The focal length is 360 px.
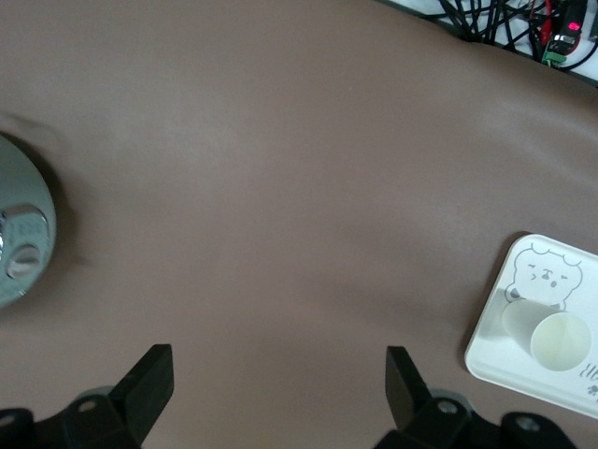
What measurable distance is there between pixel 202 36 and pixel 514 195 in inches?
18.53

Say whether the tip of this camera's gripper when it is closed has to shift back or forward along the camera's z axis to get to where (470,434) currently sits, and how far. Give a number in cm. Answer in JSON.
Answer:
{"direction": "back", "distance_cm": 6.7}

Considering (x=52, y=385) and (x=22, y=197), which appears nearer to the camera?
(x=22, y=197)

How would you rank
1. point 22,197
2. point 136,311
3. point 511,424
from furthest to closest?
point 136,311 → point 22,197 → point 511,424

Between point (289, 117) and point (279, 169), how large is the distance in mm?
70

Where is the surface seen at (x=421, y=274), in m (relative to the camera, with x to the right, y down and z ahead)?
(0.168, 0.065, 0.508)

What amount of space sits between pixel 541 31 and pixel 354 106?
260 mm

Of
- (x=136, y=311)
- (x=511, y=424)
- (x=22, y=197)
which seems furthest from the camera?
(x=136, y=311)

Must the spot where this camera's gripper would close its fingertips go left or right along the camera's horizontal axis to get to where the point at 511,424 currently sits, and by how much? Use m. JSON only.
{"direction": "right", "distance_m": 0.067}

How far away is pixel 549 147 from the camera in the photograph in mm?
490

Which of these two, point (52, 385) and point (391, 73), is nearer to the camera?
point (391, 73)

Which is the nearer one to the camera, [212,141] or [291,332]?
[212,141]

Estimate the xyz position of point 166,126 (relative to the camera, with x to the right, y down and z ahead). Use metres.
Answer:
(-0.180, -0.135, 0.480)

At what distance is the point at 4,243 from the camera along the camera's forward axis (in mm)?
388

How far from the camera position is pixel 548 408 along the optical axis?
0.535 meters

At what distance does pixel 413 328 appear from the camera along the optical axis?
0.517 m

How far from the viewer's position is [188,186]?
19.30 inches

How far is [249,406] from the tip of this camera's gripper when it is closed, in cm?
41.9

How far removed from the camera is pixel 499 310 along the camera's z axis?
0.511 meters

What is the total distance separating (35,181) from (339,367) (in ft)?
1.544

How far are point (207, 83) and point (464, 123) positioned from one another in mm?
347

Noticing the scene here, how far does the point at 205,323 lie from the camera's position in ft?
1.683

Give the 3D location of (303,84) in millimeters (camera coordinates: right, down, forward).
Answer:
(2, -190, 476)

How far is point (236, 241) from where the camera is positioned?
50.0cm

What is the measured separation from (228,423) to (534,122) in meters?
0.606

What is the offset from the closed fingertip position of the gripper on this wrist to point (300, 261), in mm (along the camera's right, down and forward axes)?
(8, -17, 340)

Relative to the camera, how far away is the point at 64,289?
50.5cm
